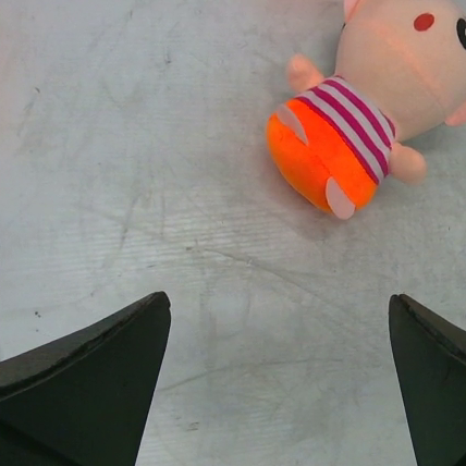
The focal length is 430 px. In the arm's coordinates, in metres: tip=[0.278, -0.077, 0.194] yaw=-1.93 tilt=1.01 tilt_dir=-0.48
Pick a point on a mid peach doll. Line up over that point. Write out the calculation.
Mid peach doll: at (409, 74)
Where the gripper would land: (246, 301)
Gap right in the image ≈ 0.092 m
Gap up in the image ≈ 0.141 m
Image right, in the arm's axes = (cos(yaw), sin(yaw)) = (cos(-1.93), sin(-1.93)) = (-0.352, -0.936)
Image up, in the arm's axes = (-sin(yaw), cos(yaw)) = (0.936, -0.352)
Move = gap right × image right + gap up × image up = 0.092 × (-0.352, -0.936) + 0.141 × (0.936, -0.352) = (0.100, -0.136) m
Target = tip + move = (0.278, -0.077) + (0.100, -0.136) = (0.378, -0.213) m
Distance to move = √(0.100² + (-0.136)²) = 0.169 m
Lined up before the move (within 0.02 m)? 0.169 ≥ 0.02, so no
